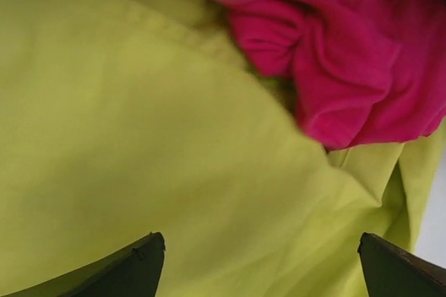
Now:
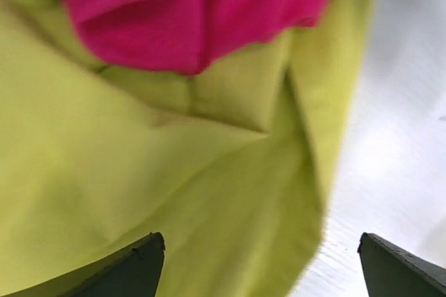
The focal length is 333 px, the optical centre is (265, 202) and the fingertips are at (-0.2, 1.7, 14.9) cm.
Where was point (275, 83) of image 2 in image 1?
[391, 170]
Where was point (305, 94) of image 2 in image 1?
[407, 182]
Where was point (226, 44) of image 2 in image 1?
[374, 138]
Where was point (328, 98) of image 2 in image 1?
[422, 187]
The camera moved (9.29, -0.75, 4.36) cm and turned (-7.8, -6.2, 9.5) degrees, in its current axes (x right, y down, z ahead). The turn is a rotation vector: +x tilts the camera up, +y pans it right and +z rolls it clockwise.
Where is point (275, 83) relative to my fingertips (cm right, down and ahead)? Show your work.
Match in image 1: (391, 170)
Lens distortion: small
Without the rotation = (391, 170) rotated by (7.8, 6.2, -9.5) degrees = (427, 95)
Parallax in x = 427 − 275 = 152 px
Pixels from centre = 427 − 265 = 162 px
Depth = (focal length × move right − pixels from centre × move ahead) ÷ parallax = (333 × 9.29 − 162 × 4.36) ÷ 152 = (3093.57 − 706.32) ÷ 152 = 2387.25 ÷ 152 = 15.7 cm
Right of the camera = (x − centre x) × depth ÷ focal length = (275 − 265) × 15.7 ÷ 333 = 0.5 cm
Down from the camera = (y − centre y) × depth ÷ focal length = (83 − 202) × 15.7 ÷ 333 = -5.6 cm
From the fingertips = (right, down, depth) − fingertips = (0.5, -5.6, 15.7) − (-0.2, 1.7, 14.9) = (0.7, -7.3, 0.8) cm
Between the fingers? no
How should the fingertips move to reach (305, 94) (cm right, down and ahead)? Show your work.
Match in image 1: (407, 182)
Lens distortion: small
Without the rotation = (407, 182) rotated by (7.8, 6.2, -9.5) degrees = (446, 105)
Parallax in x = 446 − 305 = 141 px
Pixels from centre = 446 − 265 = 181 px
Depth = (focal length × move right − pixels from centre × move ahead) ÷ parallax = (333 × 9.29 − 181 × 4.36) ÷ 141 = (3093.57 − 789.16) ÷ 141 = 2304.41 ÷ 141 = 16.3 cm
Right of the camera = (x − centre x) × depth ÷ focal length = (305 − 265) × 16.3 ÷ 333 = 2.0 cm
Down from the camera = (y − centre y) × depth ÷ focal length = (94 − 202) × 16.3 ÷ 333 = -5.3 cm
From the fingertips = (right, down, depth) − fingertips = (2.0, -5.3, 16.3) − (-0.2, 1.7, 14.9) = (2.2, -7.0, 1.4) cm
Between the fingers? no
